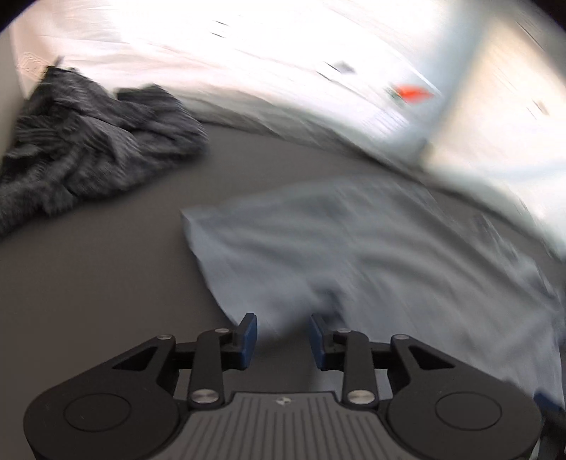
Taking depth into account, the dark striped knit garment at (x=88, y=149) and the spot at pixel (x=57, y=292) are 219 mm apart.
Of the spot at pixel (x=57, y=292) and the spot at pixel (x=103, y=208), the shallower in depth is the spot at pixel (x=57, y=292).
From the camera's viewpoint, the closer of the spot at pixel (x=237, y=119) and the dark striped knit garment at (x=88, y=149) is the dark striped knit garment at (x=88, y=149).
In the comparison between the spot at pixel (x=163, y=117) and the spot at pixel (x=304, y=324), the closer to the camera is the spot at pixel (x=304, y=324).
In the comparison between the spot at pixel (x=340, y=224) and the spot at pixel (x=366, y=357), the closer to the camera is the spot at pixel (x=366, y=357).
